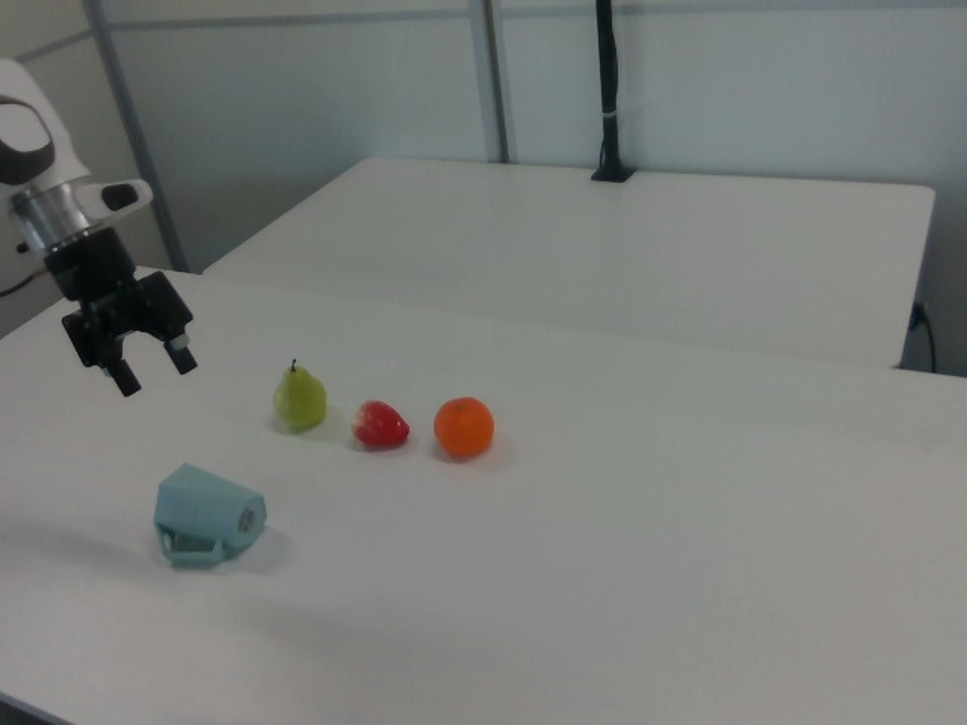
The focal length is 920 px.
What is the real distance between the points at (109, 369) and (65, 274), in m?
0.12
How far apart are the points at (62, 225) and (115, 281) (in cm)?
7.3
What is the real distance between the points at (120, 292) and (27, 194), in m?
0.12
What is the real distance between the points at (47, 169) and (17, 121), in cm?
6.5
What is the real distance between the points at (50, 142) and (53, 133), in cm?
4.0
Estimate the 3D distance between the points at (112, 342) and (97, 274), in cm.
9.2
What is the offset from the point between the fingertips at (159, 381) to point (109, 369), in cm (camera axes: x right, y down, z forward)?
-5.6, -1.3, 0.7
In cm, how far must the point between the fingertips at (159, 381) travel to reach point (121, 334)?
6.3
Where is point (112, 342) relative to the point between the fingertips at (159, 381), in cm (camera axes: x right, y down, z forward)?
-5.0, -4.2, 0.0
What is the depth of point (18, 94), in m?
0.88
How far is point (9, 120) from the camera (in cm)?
81.8
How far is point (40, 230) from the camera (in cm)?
89.4
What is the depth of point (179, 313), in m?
0.94
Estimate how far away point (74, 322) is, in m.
0.97
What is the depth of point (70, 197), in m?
0.90
